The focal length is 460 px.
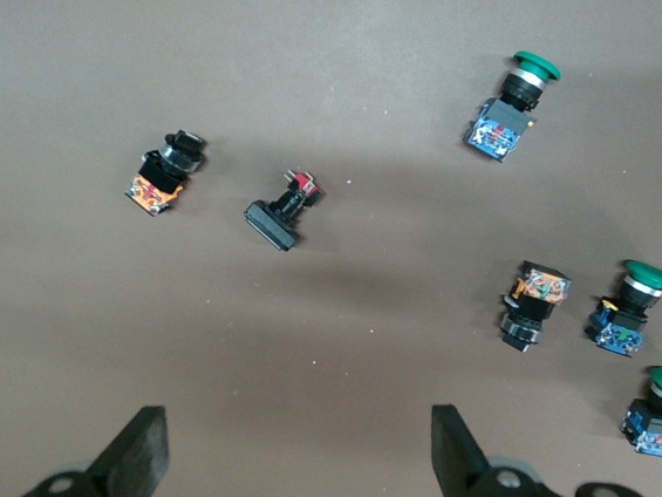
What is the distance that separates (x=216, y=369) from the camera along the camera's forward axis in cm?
46.9

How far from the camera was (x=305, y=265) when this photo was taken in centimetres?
42.7

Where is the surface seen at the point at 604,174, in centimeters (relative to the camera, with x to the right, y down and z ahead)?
(22.8, -6.2, 37.9)

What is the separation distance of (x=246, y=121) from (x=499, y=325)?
29.6 centimetres

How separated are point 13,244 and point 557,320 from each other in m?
0.54

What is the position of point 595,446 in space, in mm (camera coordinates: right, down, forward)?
(265, 198, 449)

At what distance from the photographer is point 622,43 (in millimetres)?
352

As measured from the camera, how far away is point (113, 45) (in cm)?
38.9

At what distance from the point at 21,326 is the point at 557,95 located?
1.855ft

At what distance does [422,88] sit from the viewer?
37.5 cm

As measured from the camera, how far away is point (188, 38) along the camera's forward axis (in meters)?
0.38

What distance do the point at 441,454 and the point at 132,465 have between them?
90 millimetres

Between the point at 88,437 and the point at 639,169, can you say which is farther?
the point at 88,437

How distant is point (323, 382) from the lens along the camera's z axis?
0.46m

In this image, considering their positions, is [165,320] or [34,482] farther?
[34,482]

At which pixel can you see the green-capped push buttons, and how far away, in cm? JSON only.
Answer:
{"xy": [635, 308], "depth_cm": 38.5}

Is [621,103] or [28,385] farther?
[28,385]

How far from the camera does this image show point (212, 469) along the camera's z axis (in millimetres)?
506
